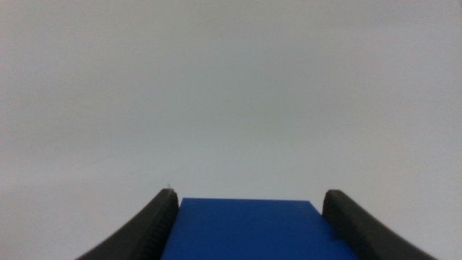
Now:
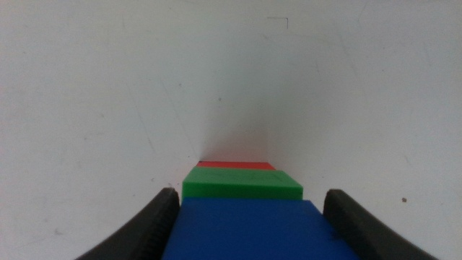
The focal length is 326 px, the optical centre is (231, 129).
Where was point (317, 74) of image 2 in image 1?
[31, 211]
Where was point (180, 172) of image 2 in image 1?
out of view
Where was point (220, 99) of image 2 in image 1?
out of view
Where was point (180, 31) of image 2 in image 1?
out of view
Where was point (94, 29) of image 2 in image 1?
out of view
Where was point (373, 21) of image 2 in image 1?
[78, 161]
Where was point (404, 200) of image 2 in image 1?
out of view
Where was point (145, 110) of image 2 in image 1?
out of view
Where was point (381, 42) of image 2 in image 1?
[86, 178]
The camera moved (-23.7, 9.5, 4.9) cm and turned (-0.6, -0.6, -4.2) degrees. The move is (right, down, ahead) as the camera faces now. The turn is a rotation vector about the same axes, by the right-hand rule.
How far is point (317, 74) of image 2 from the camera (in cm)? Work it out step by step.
Match in image 1: (31, 211)
Lens distortion: small
Without the rotation = (31, 211) rotated by (0.6, 0.6, 4.2) degrees = (31, 192)
Disparity in x = 31 - 317 = -286 px
Pixels from centre = 31 - 231 = -200 px
Depth = (focal length × move right - pixels from centre × move ahead) / disparity = (326 × (-23.7) - (-200) × 4.9) / (-286) = (-7726.2 - (-980)) / (-286) = -6746.2 / (-286) = 23.6 cm
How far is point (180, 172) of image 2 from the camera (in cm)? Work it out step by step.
Match in image 1: out of view, so can't triangulate
Estimated depth ≈ 23.2 cm
